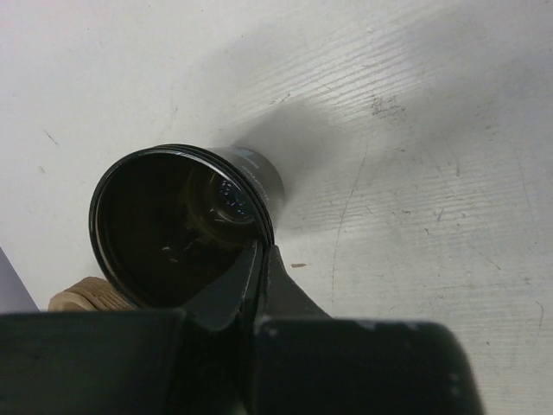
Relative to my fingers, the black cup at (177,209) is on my left.
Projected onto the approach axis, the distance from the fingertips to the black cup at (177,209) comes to 5 cm.
